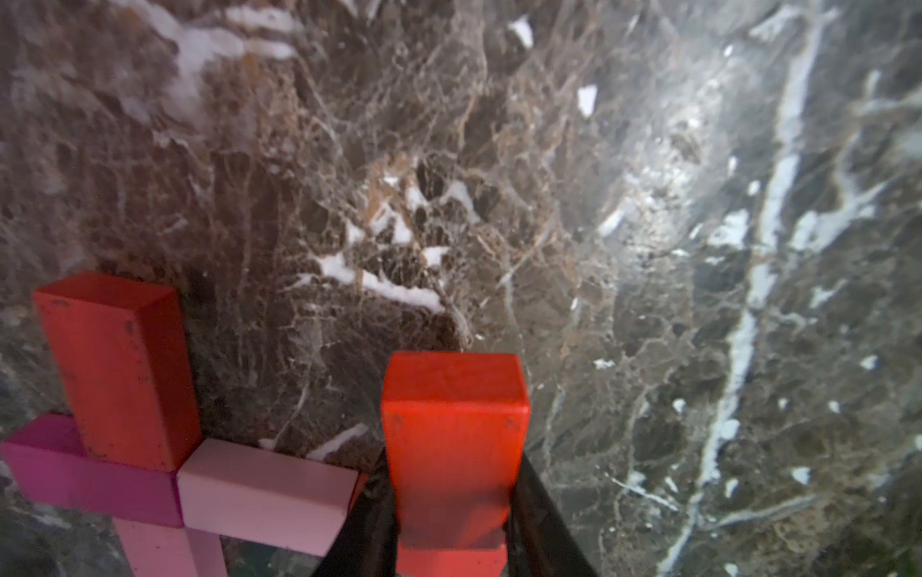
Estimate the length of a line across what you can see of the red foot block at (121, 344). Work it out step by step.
Physical size ≈ 6.6 cm
Edge pixels: (97, 273), (164, 470)
Apparent size = √((164 − 97)² + (470 − 273)²) = 208 px
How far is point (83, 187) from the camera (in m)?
0.091
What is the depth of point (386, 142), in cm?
8.2
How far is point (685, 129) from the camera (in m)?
0.077
